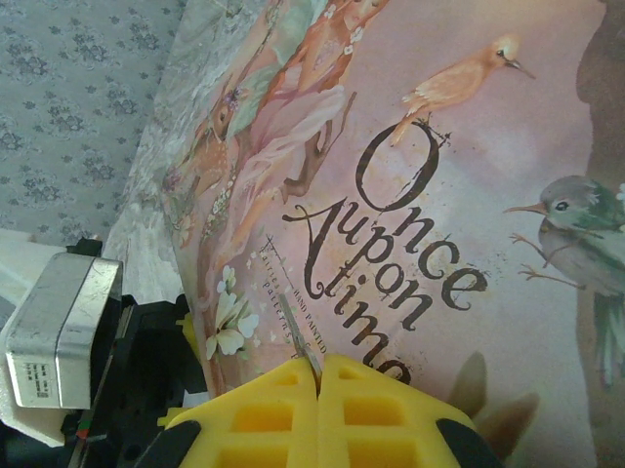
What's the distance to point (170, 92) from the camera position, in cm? 53.3 centimeters
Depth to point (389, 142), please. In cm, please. 12.0 centimeters
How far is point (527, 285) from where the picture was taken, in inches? 3.1 inches
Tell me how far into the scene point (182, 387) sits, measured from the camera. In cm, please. 18.3 centimeters
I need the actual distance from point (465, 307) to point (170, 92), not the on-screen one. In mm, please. 549 millimeters
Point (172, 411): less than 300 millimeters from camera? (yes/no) yes
